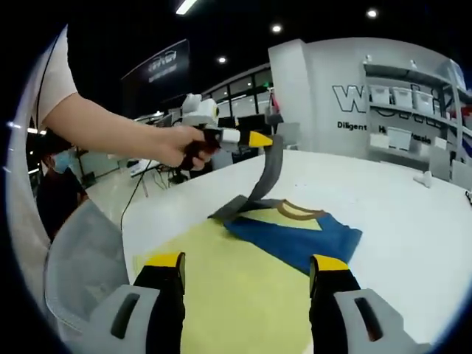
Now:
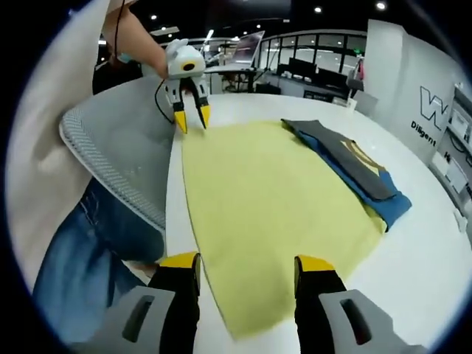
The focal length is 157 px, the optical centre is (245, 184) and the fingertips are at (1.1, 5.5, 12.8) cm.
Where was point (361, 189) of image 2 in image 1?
[304, 259]
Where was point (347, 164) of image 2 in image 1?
[283, 239]
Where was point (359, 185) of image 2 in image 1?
[300, 257]
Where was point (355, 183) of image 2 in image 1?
[295, 256]
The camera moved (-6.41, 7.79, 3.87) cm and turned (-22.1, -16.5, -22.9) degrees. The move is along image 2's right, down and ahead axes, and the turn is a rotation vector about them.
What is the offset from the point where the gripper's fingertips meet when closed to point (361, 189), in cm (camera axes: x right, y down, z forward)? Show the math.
Match in image 1: (304, 259)
Lens distortion: too large to triangulate
Depth ≈ 21.3 cm
Right of the camera ≈ 19.9 cm
Down from the camera ≈ 0.7 cm
Offset = (right, down, depth) - fingertips = (19.9, 0.7, 21.3) - (1.1, 5.5, 12.8) = (18.8, -4.8, 8.5) cm
If I closed now, would that point be between the fingertips? no
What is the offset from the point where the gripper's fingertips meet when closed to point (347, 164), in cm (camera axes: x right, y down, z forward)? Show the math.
Match in image 1: (283, 239)
Lens distortion: too large to triangulate
Depth ≈ 25.3 cm
Right of the camera ≈ 19.8 cm
Down from the camera ≈ -3.9 cm
Offset = (right, down, depth) - fingertips = (19.8, -3.9, 25.3) - (1.1, 5.5, 12.8) = (18.7, -9.4, 12.5) cm
If I closed now, would that point be between the fingertips? no
